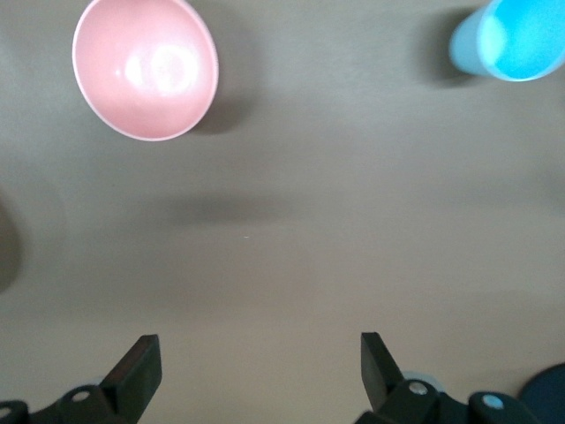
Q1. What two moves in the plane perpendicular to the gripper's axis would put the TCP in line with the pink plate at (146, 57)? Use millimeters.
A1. You'd move 133 mm left and 200 mm up.

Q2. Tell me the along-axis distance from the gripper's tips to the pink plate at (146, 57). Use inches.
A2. Approximately 8.7 in.

